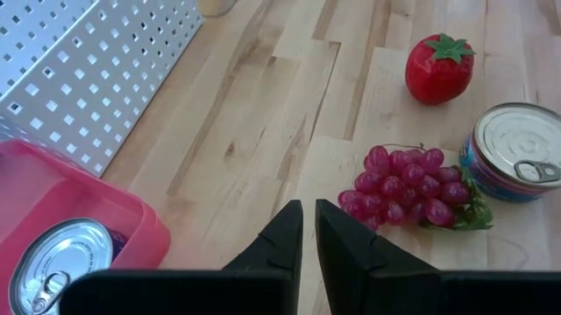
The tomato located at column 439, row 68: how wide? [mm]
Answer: 63
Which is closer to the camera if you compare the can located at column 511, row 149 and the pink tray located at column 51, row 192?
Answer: can
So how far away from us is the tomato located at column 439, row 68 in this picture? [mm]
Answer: 276
